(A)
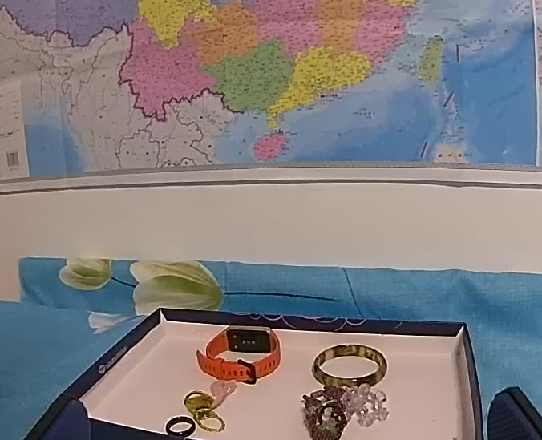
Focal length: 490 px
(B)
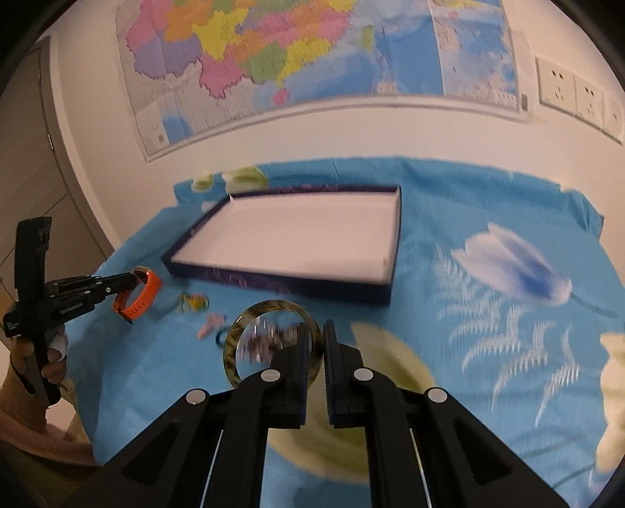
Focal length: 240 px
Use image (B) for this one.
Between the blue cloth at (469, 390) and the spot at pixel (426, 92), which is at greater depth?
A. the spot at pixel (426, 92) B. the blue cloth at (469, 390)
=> A
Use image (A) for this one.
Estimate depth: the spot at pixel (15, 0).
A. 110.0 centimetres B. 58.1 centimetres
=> B
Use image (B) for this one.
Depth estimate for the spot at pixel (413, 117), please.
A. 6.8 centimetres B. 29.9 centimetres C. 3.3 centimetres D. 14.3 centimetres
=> B
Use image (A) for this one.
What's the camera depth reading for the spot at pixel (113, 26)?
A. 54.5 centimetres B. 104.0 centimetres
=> A
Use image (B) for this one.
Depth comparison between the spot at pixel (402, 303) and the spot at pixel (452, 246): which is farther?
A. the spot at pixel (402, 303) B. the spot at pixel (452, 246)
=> B
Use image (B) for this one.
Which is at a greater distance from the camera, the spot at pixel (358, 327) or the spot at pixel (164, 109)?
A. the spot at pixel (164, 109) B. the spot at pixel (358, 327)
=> A
